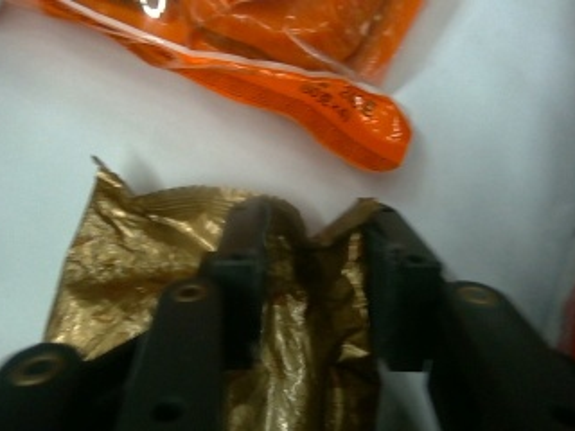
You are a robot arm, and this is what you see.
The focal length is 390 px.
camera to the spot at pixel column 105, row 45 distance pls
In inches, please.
5.6 in
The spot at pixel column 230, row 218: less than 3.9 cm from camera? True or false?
false
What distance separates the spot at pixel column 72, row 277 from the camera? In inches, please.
3.3 in
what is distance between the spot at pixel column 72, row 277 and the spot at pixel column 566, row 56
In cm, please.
15.2 cm
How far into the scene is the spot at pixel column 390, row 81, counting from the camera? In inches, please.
5.0 in
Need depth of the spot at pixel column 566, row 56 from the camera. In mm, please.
123 mm
